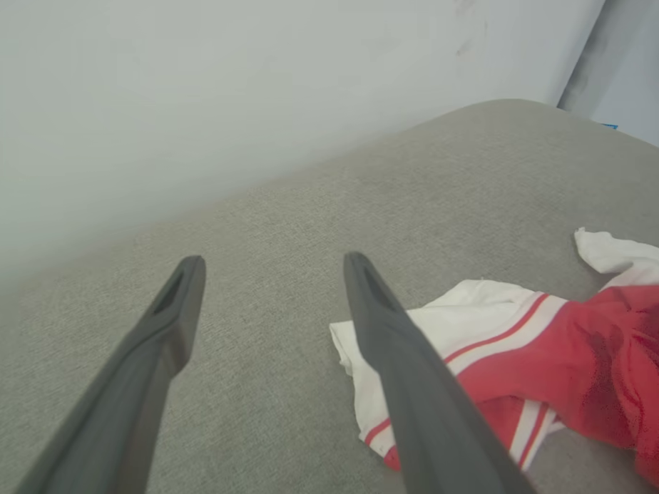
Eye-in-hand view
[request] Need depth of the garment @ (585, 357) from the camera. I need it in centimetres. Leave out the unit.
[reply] 21
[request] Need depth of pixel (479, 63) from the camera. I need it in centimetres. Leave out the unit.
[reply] 74
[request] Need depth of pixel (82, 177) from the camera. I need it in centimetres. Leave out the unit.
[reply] 41
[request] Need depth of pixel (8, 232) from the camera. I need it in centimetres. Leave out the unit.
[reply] 40
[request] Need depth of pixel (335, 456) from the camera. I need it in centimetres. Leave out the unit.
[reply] 20
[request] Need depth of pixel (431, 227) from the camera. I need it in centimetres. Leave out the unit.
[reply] 33
